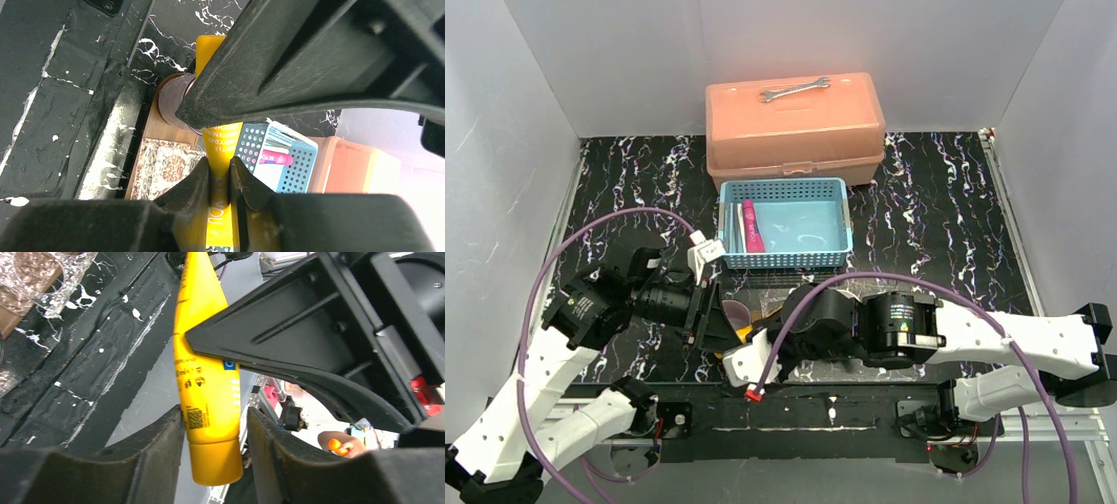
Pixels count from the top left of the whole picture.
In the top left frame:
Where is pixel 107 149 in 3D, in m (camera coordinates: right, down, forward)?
(-0.178, 0.033, 0.349)

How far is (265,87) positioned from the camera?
94mm

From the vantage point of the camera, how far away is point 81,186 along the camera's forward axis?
1.095 feet

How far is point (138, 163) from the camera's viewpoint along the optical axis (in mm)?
341

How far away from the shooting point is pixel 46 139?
301 mm

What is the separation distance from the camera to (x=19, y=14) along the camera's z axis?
0.884 feet

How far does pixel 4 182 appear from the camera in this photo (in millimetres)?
280

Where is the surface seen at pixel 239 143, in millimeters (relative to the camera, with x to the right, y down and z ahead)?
(36, 34, 496)

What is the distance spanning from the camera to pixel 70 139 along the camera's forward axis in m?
0.32

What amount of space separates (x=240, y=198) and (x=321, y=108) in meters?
0.05

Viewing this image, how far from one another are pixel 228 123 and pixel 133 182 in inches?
10.95

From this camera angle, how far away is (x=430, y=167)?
23.29 inches

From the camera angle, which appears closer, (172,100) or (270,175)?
(172,100)

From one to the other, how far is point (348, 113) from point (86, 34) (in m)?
0.79

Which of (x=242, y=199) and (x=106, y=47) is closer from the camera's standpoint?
(x=242, y=199)

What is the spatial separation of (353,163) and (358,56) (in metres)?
0.51
